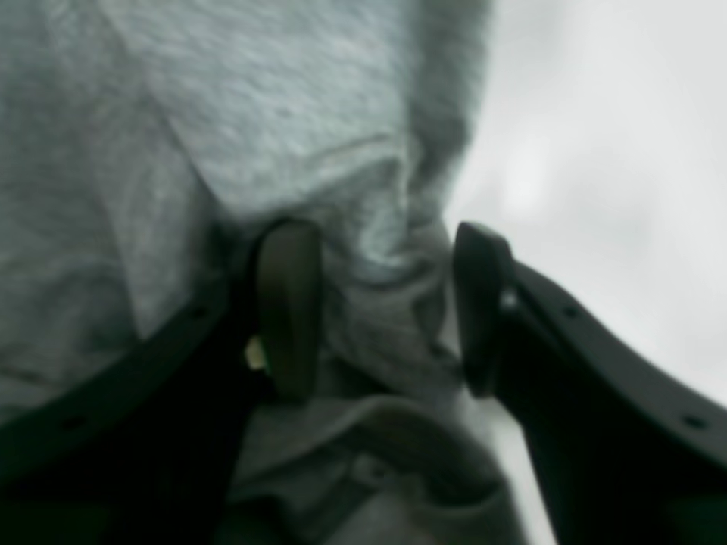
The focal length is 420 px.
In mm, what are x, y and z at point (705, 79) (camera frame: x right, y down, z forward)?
(100, -57, 116)

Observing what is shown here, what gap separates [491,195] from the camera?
0.118 meters

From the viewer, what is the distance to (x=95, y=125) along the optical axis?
0.338ft

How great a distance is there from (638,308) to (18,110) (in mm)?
176

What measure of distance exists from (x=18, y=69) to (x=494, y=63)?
12.1 cm

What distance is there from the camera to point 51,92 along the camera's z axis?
106mm

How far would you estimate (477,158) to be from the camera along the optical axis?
0.113 metres

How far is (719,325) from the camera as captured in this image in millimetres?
117

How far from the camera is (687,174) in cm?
11.7

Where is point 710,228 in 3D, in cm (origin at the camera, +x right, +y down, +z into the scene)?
(10.3, -1.3, 11.7)

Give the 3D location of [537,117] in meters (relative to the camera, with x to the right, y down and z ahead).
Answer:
(0.052, -0.046, 0.121)

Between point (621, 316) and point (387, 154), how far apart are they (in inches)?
3.36

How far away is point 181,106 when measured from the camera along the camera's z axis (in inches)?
4.06

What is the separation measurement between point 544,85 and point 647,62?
0.100 ft

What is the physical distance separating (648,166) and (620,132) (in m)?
0.013

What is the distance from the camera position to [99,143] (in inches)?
4.06

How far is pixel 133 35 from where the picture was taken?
102 millimetres

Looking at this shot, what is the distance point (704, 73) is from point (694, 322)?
0.240 ft
